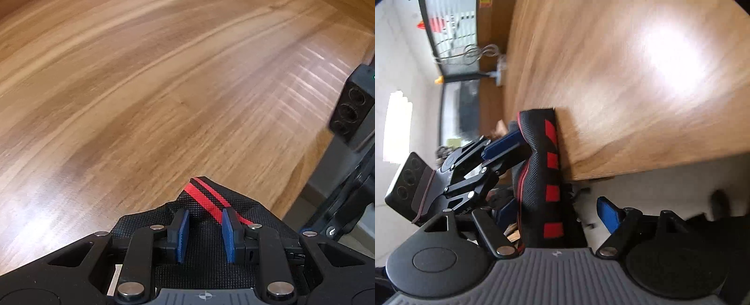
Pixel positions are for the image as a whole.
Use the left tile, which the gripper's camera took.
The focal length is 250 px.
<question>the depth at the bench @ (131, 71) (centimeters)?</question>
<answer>The camera is 28.2 centimeters from the bench @ (131, 71).</answer>
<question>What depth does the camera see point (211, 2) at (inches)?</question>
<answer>15.7 inches from the camera.</answer>
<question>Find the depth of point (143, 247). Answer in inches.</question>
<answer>Roughly 3.4 inches.</answer>
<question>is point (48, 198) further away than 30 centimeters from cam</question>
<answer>Nope.</answer>
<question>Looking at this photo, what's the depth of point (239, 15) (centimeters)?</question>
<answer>Point (239, 15) sits about 37.8 centimeters away.</answer>
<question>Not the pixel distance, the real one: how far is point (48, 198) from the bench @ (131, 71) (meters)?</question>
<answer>Estimated: 0.169 meters.</answer>
